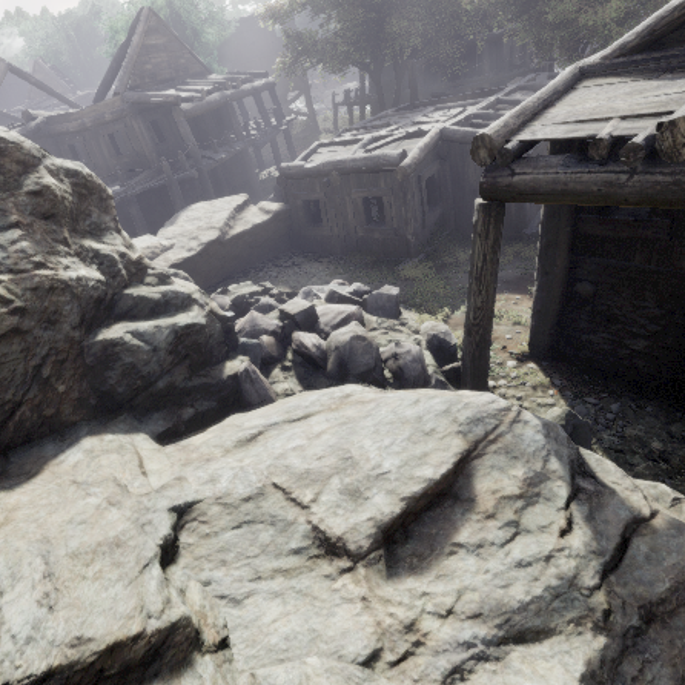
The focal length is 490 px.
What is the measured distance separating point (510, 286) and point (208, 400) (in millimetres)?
8383

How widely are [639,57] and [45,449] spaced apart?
934 cm

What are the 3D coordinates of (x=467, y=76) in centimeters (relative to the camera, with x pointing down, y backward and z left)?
(-1840, -3503, -839)

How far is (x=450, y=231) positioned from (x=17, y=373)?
13376 millimetres

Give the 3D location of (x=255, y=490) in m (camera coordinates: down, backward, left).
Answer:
(1.68, -5.50, 1.01)

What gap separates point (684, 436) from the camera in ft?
25.9

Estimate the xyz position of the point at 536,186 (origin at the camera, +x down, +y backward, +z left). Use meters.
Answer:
(-1.97, -6.50, -2.40)

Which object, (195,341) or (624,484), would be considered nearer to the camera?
(624,484)

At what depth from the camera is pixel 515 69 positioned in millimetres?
32991

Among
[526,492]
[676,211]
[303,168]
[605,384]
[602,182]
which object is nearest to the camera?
[526,492]

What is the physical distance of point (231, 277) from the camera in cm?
1587

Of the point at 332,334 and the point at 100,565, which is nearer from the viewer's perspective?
the point at 100,565

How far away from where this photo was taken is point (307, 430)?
21.0 ft

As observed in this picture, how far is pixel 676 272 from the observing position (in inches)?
309

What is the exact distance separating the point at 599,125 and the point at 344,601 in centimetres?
607

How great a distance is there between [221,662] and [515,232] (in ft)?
46.2

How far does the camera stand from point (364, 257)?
15.7 meters

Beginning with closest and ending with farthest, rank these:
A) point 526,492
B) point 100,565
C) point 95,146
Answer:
1. point 100,565
2. point 526,492
3. point 95,146

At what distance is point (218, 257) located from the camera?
14.9 metres

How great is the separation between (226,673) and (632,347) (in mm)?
7993

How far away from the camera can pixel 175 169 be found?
20.0m

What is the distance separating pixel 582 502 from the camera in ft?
17.9

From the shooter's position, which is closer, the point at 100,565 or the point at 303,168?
the point at 100,565
